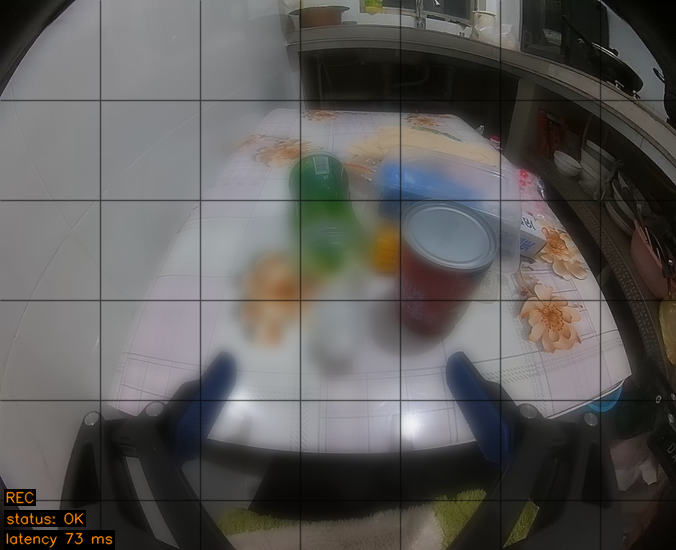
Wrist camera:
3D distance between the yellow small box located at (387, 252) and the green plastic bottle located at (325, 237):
7.2 cm
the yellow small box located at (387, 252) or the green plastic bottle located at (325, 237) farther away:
the yellow small box
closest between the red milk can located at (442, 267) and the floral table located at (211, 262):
the red milk can
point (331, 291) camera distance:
17.2 cm
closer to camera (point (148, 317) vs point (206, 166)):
point (148, 317)
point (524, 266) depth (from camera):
24.6 cm
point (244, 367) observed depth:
19.2 cm
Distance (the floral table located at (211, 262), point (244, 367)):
13.1 cm
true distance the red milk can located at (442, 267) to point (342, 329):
7.1 cm
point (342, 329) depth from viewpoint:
16.1 cm
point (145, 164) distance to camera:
24.0 cm
